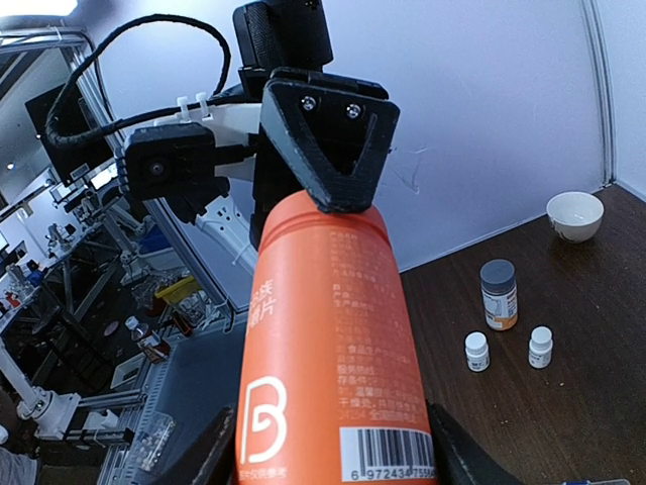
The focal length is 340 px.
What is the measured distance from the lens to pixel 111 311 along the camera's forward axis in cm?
301.1

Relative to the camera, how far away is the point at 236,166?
0.179 metres

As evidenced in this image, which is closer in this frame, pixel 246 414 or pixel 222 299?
pixel 246 414

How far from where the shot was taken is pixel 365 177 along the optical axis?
11.9 centimetres

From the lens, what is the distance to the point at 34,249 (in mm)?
2628

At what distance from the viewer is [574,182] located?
0.668 metres

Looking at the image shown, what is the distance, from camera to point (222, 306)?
0.786 meters

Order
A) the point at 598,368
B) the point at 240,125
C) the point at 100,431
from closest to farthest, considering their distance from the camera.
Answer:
the point at 240,125
the point at 598,368
the point at 100,431

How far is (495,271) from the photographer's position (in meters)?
0.444

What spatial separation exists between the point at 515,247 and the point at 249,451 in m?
0.676

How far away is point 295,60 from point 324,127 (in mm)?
93

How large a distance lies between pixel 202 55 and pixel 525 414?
761 millimetres

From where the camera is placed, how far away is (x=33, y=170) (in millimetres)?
3095

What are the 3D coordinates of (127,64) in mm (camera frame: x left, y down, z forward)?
(385, -338, 522)

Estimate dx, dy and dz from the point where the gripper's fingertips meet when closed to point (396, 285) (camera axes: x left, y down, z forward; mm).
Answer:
(-19, -41, 9)

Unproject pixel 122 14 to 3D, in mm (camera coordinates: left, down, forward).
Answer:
(389, -427, 470)

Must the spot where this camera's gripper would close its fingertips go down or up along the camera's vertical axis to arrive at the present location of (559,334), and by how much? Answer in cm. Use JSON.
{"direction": "down", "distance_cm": 8.9}

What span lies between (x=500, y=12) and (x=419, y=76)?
8.67 inches

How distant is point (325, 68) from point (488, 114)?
330 millimetres

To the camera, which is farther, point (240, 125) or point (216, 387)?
point (216, 387)

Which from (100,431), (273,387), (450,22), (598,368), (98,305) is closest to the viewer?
(273,387)

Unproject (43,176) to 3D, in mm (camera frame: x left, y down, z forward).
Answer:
(3459, -773, 3125)

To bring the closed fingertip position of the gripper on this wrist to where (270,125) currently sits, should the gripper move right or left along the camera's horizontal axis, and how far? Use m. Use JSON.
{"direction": "left", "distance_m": 0.026}

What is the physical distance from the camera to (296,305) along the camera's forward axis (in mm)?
85

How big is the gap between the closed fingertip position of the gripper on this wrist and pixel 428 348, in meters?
0.473

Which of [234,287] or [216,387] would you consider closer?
[216,387]

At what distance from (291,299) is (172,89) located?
624 mm
